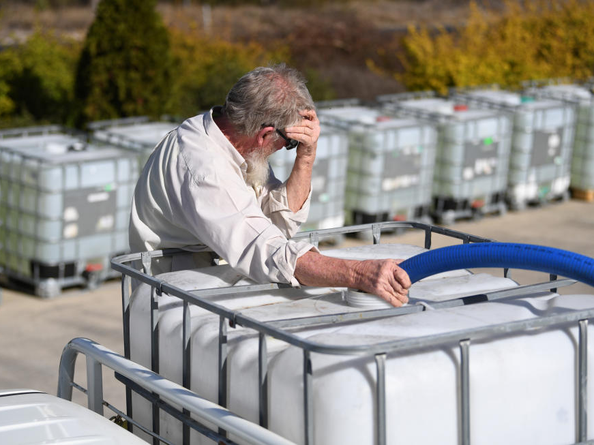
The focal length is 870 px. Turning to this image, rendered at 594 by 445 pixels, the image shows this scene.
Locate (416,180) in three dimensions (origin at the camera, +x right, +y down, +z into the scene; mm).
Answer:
(1345, -469, 9758)

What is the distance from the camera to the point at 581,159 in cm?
1149

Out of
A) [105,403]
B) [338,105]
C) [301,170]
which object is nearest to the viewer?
[105,403]

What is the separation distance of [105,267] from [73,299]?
40 centimetres

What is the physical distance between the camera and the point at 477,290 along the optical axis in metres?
2.45

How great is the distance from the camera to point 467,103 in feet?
36.7

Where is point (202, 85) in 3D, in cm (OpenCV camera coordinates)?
(-152, -220, 1395)

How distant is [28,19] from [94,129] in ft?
86.4

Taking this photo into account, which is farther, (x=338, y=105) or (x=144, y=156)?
(x=338, y=105)

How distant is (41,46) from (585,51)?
31.8ft

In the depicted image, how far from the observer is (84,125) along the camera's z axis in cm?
1119

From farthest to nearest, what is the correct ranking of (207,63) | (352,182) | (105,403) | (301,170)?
(207,63) → (352,182) → (301,170) → (105,403)

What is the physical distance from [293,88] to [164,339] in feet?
2.59

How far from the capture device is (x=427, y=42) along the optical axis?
14.8m

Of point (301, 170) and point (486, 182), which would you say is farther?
point (486, 182)

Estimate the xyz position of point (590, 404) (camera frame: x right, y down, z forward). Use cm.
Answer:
(68, 42, 200)

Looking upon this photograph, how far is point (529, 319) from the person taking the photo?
6.01ft

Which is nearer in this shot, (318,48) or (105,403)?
(105,403)

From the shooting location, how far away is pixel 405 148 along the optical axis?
31.3ft

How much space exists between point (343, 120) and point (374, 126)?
15.6 inches

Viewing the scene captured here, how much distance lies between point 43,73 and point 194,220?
1261cm

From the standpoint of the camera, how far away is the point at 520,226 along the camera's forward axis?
10368mm

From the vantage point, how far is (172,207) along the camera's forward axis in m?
2.51
